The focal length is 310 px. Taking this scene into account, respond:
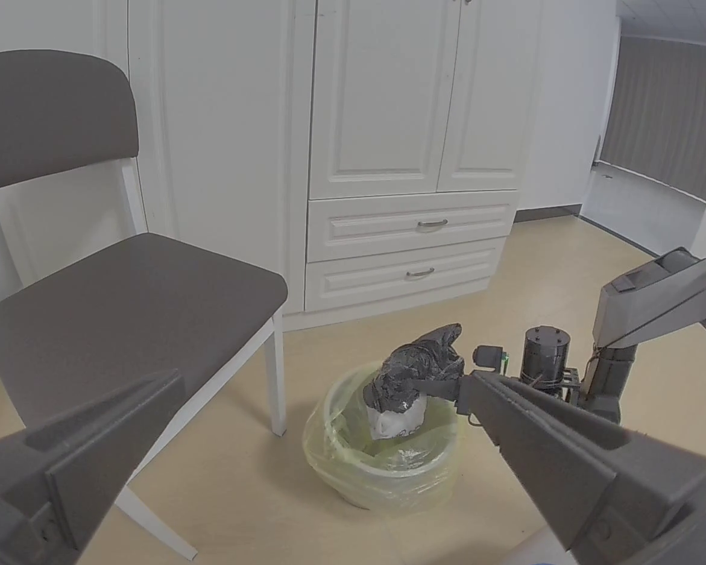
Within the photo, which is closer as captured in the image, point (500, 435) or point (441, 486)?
point (500, 435)

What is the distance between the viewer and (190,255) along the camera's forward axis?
19.68 inches

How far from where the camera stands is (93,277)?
40.4 centimetres

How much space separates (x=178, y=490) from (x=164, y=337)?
445 millimetres

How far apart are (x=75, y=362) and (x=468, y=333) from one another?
1.067 m

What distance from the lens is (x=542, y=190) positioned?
76.86 inches

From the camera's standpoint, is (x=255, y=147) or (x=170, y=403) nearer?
(x=170, y=403)

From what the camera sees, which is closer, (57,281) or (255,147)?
(57,281)

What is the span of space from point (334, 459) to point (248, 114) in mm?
672

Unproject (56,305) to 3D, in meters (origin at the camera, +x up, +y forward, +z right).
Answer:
(-0.053, 0.336, -0.418)

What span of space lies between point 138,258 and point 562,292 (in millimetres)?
1596

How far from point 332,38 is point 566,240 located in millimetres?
1943

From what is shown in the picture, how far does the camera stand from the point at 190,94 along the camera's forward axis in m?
0.512

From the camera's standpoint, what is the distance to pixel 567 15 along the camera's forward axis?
1252mm

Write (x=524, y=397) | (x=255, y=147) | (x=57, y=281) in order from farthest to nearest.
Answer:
(x=255, y=147)
(x=57, y=281)
(x=524, y=397)

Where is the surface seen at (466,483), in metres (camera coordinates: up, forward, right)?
(-0.457, 0.641, 0.258)

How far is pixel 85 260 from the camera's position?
43.6 cm

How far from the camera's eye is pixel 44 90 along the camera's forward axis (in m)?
0.279

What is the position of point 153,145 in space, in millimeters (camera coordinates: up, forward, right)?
(278, 538, -423)

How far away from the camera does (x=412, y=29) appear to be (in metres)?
0.600

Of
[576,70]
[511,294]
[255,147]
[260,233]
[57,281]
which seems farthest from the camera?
[576,70]

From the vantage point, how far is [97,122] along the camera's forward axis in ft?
1.258

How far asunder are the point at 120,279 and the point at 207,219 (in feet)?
1.018
